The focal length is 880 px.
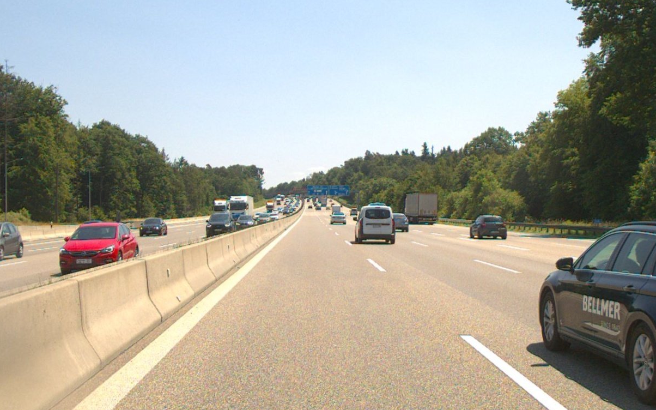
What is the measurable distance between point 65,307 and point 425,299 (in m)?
8.59

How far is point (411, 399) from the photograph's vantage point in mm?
7175

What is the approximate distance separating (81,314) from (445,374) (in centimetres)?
346

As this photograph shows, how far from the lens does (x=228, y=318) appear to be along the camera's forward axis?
1221 cm

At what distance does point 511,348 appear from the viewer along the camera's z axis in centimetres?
994

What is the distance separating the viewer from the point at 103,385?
7.50m

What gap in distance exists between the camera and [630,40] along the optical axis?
63721 mm

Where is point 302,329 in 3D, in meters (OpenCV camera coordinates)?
(-0.33, 1.52, 11.26)

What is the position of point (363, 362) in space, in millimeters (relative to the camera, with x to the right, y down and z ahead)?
(355, 1504, 8794)

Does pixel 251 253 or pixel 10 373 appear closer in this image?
pixel 10 373

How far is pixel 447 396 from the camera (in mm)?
7322

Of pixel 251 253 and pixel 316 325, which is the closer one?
pixel 316 325

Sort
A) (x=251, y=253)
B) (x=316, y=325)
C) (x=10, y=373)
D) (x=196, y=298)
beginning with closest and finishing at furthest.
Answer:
(x=10, y=373) < (x=316, y=325) < (x=196, y=298) < (x=251, y=253)

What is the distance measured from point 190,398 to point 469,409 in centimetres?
224

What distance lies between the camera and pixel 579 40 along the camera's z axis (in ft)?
236

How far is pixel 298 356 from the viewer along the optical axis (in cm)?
917

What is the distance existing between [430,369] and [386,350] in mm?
1171

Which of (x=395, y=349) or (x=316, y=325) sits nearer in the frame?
(x=395, y=349)

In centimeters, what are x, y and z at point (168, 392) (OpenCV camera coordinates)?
(-133, 148, 731)

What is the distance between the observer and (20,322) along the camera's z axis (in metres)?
6.55

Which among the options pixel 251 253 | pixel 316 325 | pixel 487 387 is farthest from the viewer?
pixel 251 253

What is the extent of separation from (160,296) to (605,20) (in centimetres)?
6290

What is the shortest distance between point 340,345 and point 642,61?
59.5 m
